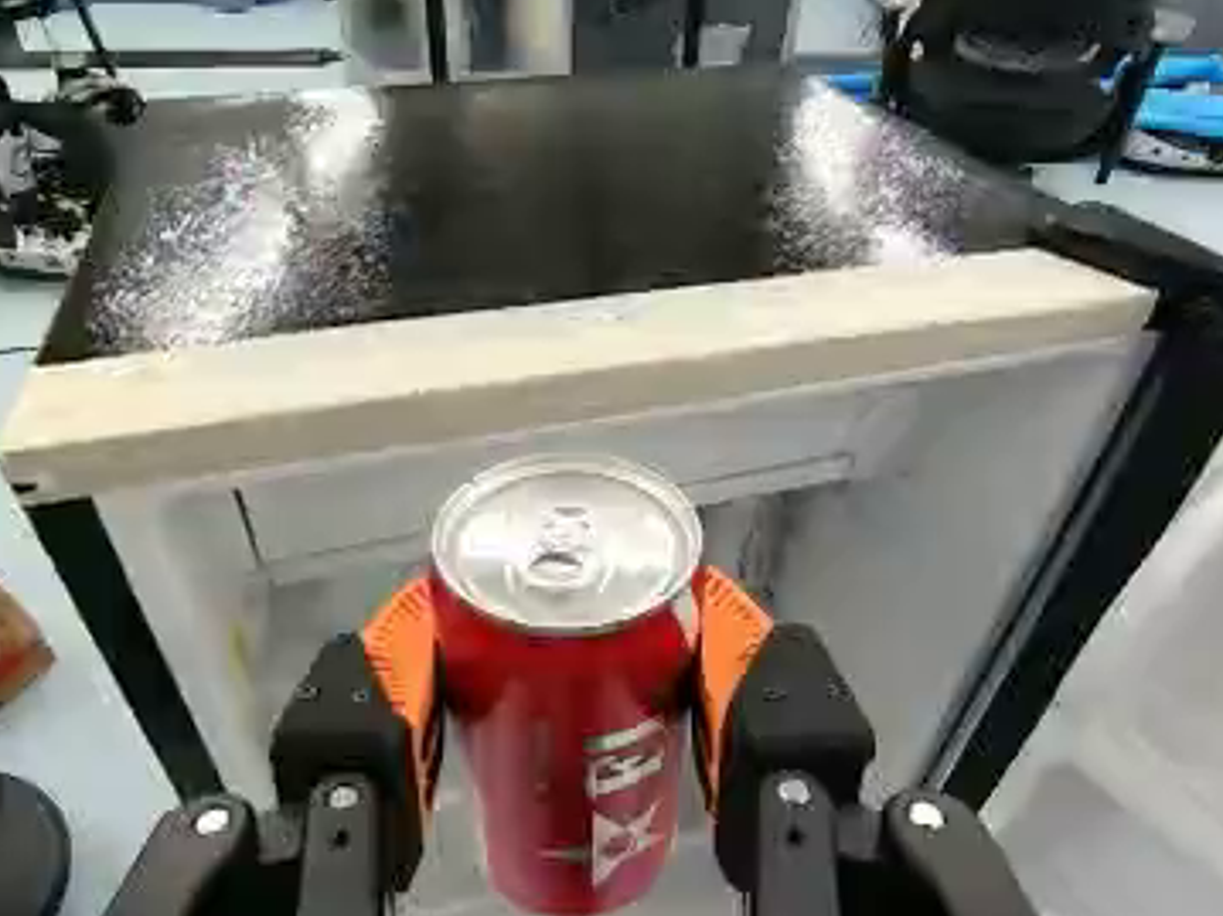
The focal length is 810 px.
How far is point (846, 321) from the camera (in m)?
0.31
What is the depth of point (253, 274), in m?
0.33
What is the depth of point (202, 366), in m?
0.28
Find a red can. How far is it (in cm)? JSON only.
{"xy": [563, 556], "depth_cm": 15.8}
